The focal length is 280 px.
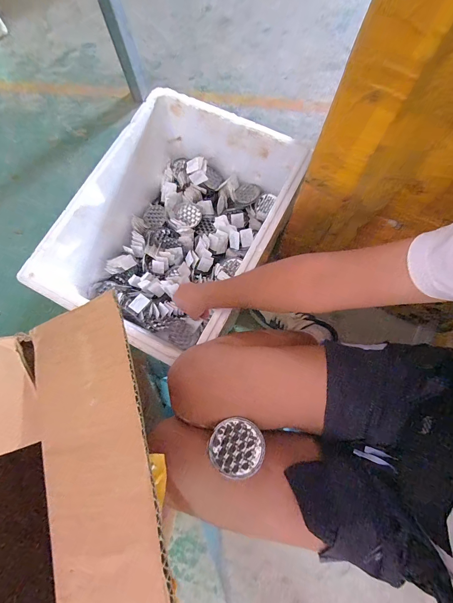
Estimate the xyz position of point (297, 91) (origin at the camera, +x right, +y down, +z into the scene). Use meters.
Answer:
(0.264, -0.778, 1.033)

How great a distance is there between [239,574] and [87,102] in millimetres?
1583

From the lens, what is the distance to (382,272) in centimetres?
34.3

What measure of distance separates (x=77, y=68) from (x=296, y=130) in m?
0.875

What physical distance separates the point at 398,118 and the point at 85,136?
1030 mm

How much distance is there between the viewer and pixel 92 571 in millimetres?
227

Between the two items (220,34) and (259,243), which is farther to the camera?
(220,34)

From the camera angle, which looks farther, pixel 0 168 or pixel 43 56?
pixel 43 56

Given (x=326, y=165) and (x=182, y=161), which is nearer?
(x=326, y=165)

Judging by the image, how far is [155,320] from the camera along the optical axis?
31.64 inches

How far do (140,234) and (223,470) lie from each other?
65.6 cm

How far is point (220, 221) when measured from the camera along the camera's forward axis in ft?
2.590

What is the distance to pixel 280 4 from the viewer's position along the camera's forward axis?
3.574 ft

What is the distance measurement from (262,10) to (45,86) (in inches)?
34.03

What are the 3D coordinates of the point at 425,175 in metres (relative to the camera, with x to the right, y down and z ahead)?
(0.288, -0.182, 0.403)

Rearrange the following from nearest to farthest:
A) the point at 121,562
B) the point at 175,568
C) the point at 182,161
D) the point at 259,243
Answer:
1. the point at 121,562
2. the point at 259,243
3. the point at 175,568
4. the point at 182,161

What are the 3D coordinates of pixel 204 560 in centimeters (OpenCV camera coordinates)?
(-5.7, 66.0, 70.9)

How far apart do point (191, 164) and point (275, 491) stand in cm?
77.0

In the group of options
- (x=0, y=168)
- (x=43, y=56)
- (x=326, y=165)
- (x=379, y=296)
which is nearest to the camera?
(x=379, y=296)

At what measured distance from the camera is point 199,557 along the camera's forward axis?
70.9 cm

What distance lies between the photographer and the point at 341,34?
1.153 metres

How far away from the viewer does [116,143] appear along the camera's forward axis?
0.669m

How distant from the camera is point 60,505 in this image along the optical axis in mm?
246
